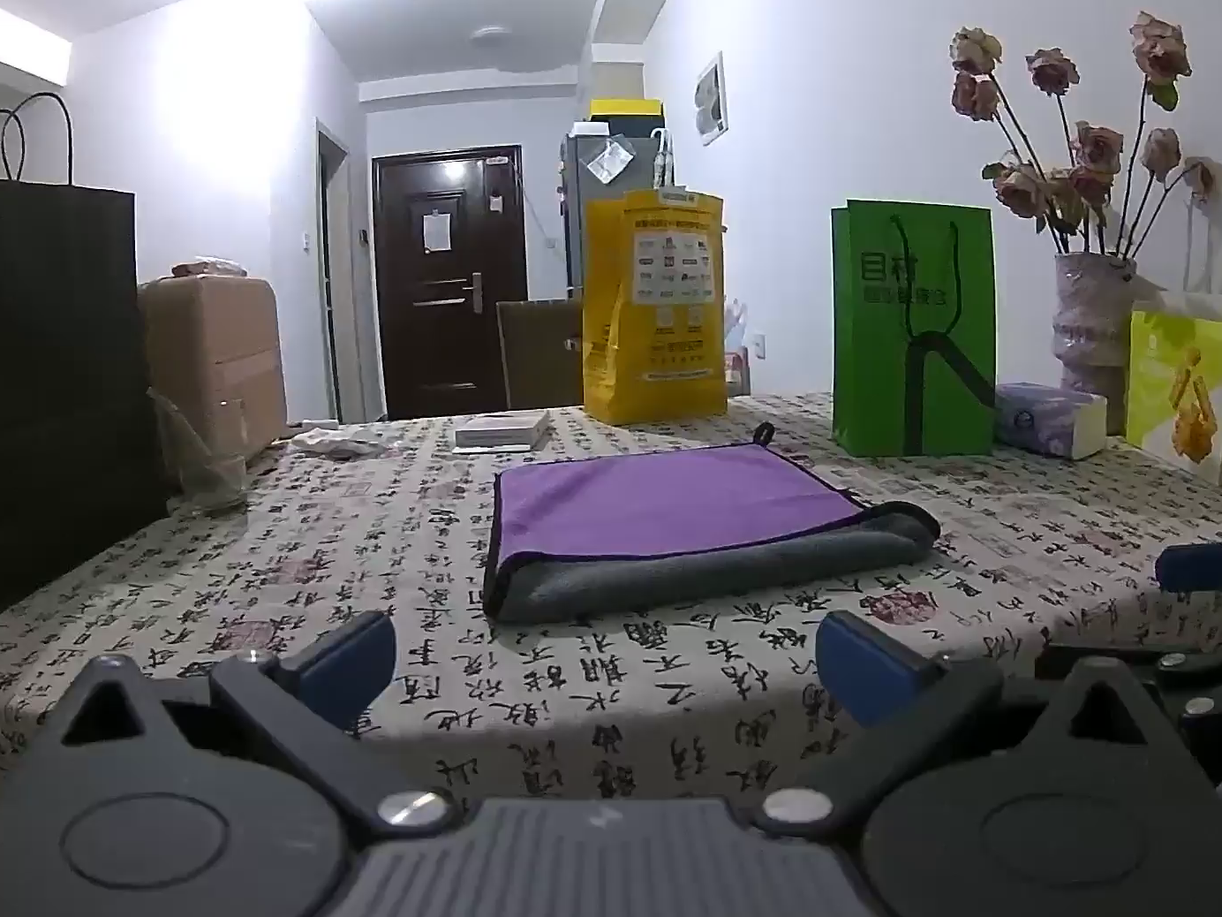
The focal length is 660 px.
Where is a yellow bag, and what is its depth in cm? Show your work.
Pixel: (652, 302)
Edges: (583, 308), (722, 304)
Size in pixels = √((722 - 583)² + (308 - 304)²) = 139 px
Real size ≈ 19.4 cm
Distance = focal length · real size / size in pixels = 660 · 19.4 / 139 = 92.1 cm
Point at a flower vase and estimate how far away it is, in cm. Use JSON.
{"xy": [1089, 326], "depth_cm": 68.8}
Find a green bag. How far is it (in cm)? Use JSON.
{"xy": [912, 270], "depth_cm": 62.1}
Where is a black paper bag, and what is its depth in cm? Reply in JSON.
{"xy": [73, 469], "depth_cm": 42.2}
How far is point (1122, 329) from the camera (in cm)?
65.5
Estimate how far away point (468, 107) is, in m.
4.609
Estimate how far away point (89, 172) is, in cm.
238.8
